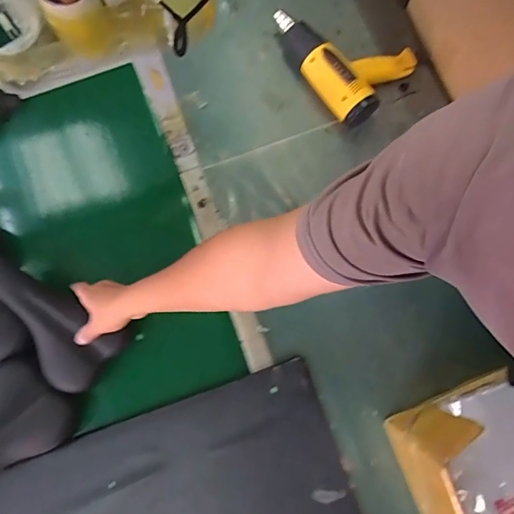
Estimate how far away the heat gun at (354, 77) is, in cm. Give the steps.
Edge pixels: (274, 19), (418, 62)
Physical size: about 28.9 cm
Apparent size = sqrt((418 - 274)^2 + (62 - 19)^2) = 150 px
Focal length: about 440 px
Distance from the camera = focal length * physical size / apparent size = 440 * 28.9 / 150 = 84.8 cm
